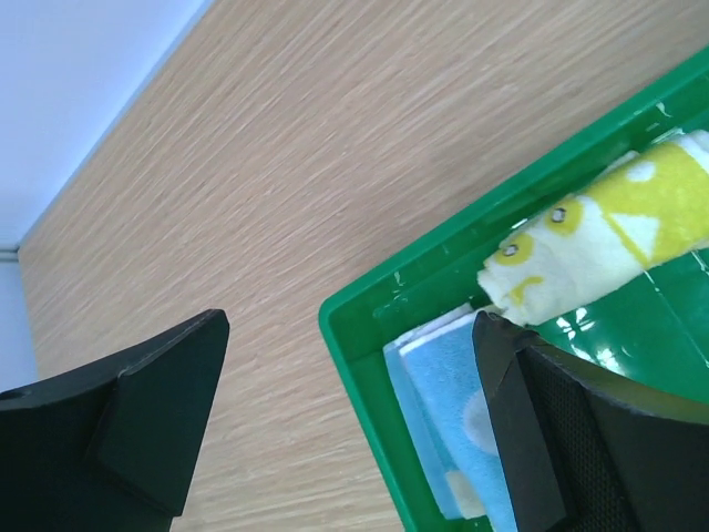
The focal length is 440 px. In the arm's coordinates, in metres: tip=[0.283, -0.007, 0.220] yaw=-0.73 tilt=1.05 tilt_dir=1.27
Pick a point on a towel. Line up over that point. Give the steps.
Towel: at (638, 216)
Where the gripper would land: (516, 300)
Error right in the image ≈ 0.079 m
Error up in the image ≈ 0.048 m
Image right, in the arm's axes = (cos(yaw), sin(yaw)) = (cos(-0.73), sin(-0.73)) = (0.745, -0.667)
Image up, in the arm's axes = (-sin(yaw), cos(yaw)) = (0.667, 0.745)
Move = error right · image right + error up · image up = 0.079 · (0.745, -0.667) + 0.048 · (0.667, 0.745) = (0.091, -0.017) m
New position = tip + move = (0.283, -0.007) + (0.091, -0.017) = (0.374, -0.024) m
Distance to move = √(0.091² + (-0.017)²) = 0.093 m
Already lined up (within 0.02 m)? 0.093 ≥ 0.02, so no
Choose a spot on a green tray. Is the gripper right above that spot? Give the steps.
Green tray: at (646, 331)
Where the gripper would land: (516, 300)
Error right in the image ≈ 0.080 m
Error up in the image ≈ -0.017 m
Image right, in the arm's axes = (cos(yaw), sin(yaw)) = (cos(-0.73), sin(-0.73)) = (0.745, -0.667)
Image up, in the arm's axes = (-sin(yaw), cos(yaw)) = (0.667, 0.745)
Move = error right · image right + error up · image up = 0.080 · (0.745, -0.667) + (-0.017) · (0.667, 0.745) = (0.048, -0.066) m
New position = tip + move = (0.283, -0.007) + (0.048, -0.066) = (0.331, -0.073) m
Distance to move = √(0.048² + (-0.066)²) = 0.082 m
Lined up (within 0.02 m)? 0.082 ≥ 0.02, so no
